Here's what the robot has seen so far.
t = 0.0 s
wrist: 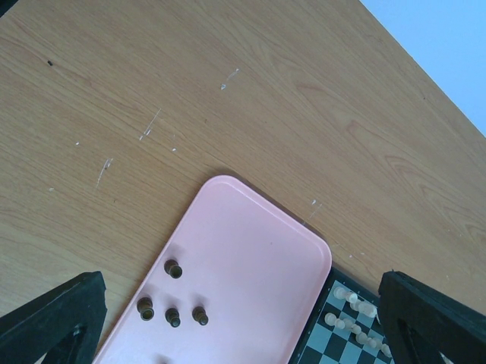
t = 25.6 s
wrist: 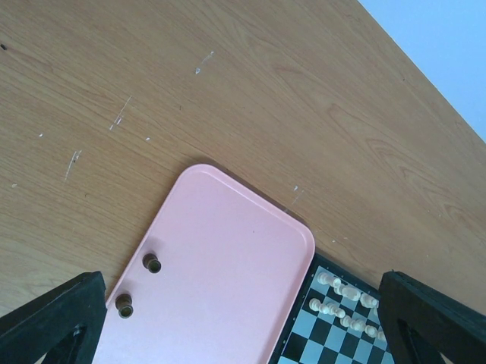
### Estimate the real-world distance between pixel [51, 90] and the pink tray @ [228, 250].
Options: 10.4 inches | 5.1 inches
10.4 inches

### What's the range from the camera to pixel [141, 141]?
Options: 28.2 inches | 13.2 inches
13.2 inches

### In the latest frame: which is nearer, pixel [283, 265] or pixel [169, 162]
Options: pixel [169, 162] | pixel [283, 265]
pixel [169, 162]

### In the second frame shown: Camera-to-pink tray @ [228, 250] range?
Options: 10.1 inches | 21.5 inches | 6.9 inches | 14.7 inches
14.7 inches

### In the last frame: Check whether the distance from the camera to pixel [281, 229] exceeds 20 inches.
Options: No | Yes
No

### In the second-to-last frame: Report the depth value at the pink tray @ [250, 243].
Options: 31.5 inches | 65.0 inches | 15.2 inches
15.2 inches

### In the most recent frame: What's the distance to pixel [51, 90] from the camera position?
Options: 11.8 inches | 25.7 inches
11.8 inches

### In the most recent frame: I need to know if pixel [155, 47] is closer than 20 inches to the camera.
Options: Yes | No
Yes

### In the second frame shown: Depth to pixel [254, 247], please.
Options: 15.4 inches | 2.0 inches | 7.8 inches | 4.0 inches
15.4 inches

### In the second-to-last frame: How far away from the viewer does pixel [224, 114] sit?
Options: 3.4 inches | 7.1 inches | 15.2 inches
15.2 inches

